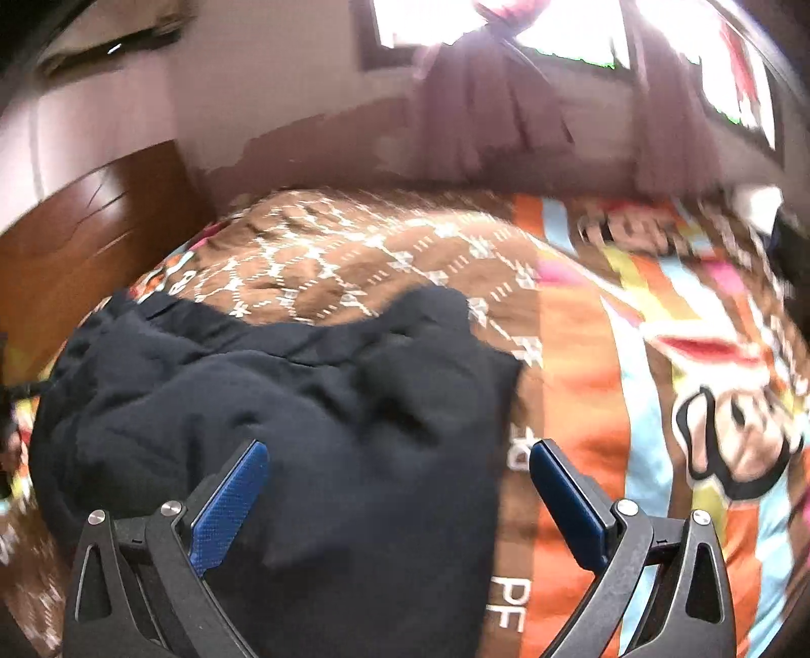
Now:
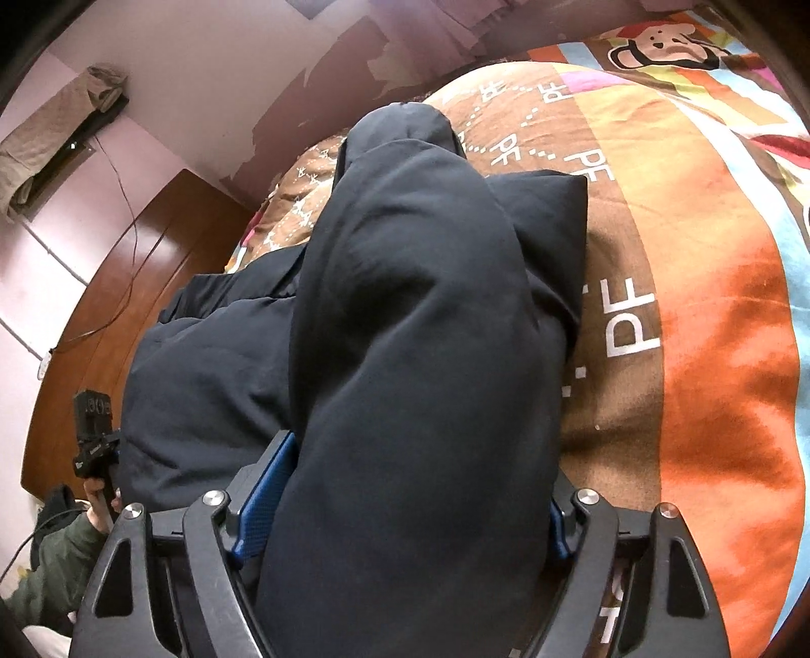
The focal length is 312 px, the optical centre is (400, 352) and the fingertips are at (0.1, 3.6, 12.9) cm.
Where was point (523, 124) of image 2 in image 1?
[493, 294]
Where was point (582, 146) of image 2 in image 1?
[528, 332]
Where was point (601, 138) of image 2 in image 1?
[543, 331]
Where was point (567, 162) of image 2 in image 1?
[514, 342]
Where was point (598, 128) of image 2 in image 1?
[544, 322]
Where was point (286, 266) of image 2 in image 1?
[298, 339]
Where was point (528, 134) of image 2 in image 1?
[493, 305]
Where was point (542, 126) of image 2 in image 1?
[507, 305]
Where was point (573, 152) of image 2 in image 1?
[520, 334]
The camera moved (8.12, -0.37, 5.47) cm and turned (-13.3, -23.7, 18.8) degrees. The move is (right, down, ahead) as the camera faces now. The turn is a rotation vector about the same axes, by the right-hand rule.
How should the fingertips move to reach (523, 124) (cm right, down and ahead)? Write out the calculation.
In image 1: (493, 294)
Lens distortion: too large to triangulate
Depth ≈ 16.8 cm
Right of the camera ≈ 8.9 cm
Down from the camera ≈ -16.6 cm
From the fingertips = (right, down, depth) - fingertips = (8.9, -16.6, 16.8) - (0.1, 3.6, 12.9) = (8.8, -20.2, 3.9) cm
Would closing now pinch that exact spot? no
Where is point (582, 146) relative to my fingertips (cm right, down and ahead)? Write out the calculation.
In image 1: (528, 332)
Lens distortion: too large to triangulate
Depth ≈ 12.9 cm
Right of the camera ≈ 10.7 cm
Down from the camera ≈ -12.1 cm
From the fingertips = (right, down, depth) - fingertips = (10.7, -12.1, 12.9) - (0.1, 3.6, 12.9) = (10.6, -15.7, 0.0) cm
Would closing now pinch that exact spot? no
